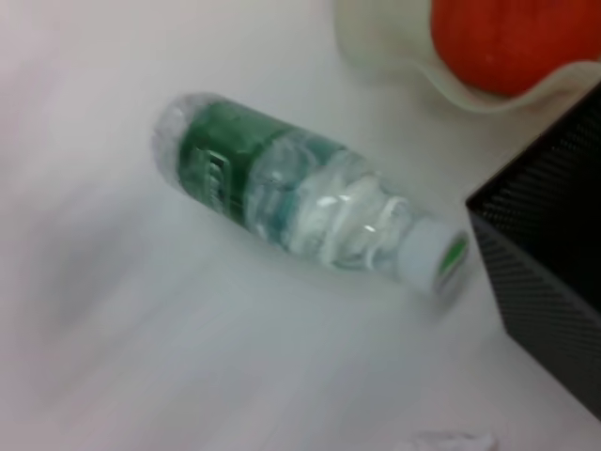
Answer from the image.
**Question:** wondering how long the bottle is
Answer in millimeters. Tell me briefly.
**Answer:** Roughly 179 mm.

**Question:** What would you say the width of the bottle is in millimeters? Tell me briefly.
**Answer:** 57 mm, roughly.

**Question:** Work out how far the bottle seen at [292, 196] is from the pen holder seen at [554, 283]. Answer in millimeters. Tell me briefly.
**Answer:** Approximately 134 mm.

